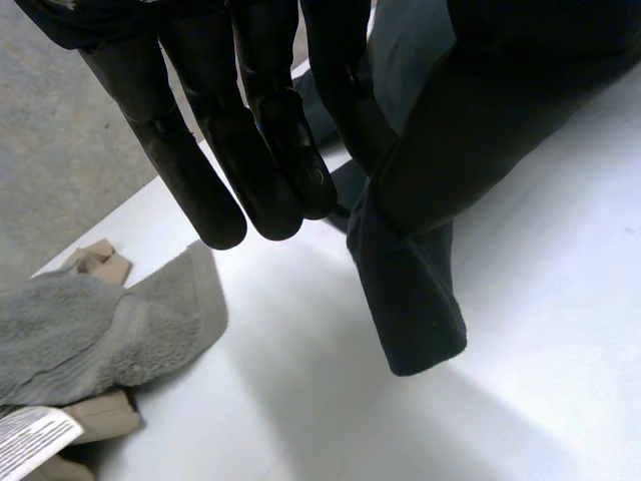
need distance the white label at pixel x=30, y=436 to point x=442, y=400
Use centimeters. around 20.6 centimeters
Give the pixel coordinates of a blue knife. no blue knife in view
